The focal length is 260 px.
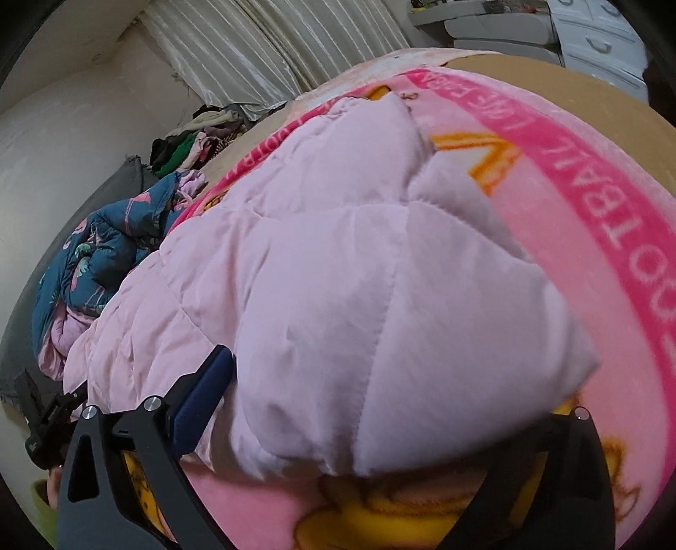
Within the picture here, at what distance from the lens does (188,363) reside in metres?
0.110

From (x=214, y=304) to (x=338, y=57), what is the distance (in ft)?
8.968

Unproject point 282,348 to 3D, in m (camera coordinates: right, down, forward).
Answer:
(-0.016, 0.021, 0.075)

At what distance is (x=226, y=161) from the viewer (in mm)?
1126

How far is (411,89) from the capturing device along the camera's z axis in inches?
16.15

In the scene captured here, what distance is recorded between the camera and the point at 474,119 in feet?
0.830

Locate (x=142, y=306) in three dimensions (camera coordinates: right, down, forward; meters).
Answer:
(-0.147, 0.022, 0.155)

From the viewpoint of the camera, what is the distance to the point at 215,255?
13.7 cm

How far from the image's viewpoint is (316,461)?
0.066 m

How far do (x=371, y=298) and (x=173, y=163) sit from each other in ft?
7.711

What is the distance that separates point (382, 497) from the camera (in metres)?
0.095

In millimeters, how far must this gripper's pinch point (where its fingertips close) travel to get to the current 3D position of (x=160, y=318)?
113

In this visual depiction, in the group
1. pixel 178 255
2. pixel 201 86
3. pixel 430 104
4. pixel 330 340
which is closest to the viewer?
pixel 330 340

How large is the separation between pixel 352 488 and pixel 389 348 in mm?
105

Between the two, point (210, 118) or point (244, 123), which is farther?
point (244, 123)

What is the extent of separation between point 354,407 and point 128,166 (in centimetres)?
250.5

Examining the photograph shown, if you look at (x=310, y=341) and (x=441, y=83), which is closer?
(x=310, y=341)

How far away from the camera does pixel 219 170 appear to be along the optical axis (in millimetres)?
1105

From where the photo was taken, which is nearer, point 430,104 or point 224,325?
point 224,325

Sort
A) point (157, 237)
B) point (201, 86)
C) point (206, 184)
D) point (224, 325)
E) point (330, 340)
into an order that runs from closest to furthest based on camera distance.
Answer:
point (330, 340), point (224, 325), point (157, 237), point (206, 184), point (201, 86)

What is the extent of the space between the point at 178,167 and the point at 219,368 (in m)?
2.300

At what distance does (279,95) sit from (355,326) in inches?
111.22

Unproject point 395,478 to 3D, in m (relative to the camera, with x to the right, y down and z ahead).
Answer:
(0.030, 0.101, 0.099)

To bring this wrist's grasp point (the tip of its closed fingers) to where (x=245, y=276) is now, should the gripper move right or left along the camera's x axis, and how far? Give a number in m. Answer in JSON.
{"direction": "left", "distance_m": 0.044}

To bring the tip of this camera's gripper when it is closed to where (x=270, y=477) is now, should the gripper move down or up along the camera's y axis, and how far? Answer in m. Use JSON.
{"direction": "down", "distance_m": 0.043}

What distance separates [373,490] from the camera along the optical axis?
100 millimetres

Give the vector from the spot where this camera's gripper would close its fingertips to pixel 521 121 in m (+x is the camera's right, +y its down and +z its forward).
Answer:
(0.216, -0.219, 0.075)
